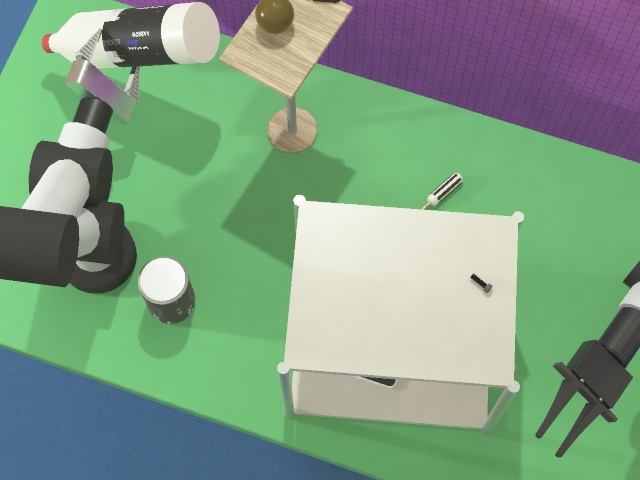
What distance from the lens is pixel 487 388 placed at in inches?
69.34

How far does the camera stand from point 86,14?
1.81 meters

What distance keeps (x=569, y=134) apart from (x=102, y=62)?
0.93m

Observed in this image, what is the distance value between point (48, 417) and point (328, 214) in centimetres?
117.8

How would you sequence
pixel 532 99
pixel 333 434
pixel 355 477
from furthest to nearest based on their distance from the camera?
pixel 355 477
pixel 532 99
pixel 333 434

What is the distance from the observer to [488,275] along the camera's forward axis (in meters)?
1.54

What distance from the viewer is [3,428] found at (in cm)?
249.9

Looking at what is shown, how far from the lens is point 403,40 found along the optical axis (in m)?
2.15

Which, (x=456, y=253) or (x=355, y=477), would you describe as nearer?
(x=456, y=253)

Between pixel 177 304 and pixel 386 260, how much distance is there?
13.96 inches

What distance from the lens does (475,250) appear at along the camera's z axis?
1555 mm

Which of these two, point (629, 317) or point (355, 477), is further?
point (355, 477)

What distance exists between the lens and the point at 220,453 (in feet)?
8.13

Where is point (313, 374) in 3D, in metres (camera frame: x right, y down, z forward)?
(-0.010, 0.202, 1.770)

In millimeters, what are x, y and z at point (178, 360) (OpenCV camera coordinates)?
(-215, 183, 1791)

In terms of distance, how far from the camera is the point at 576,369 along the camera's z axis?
143.9 cm

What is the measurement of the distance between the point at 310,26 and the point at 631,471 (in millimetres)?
796
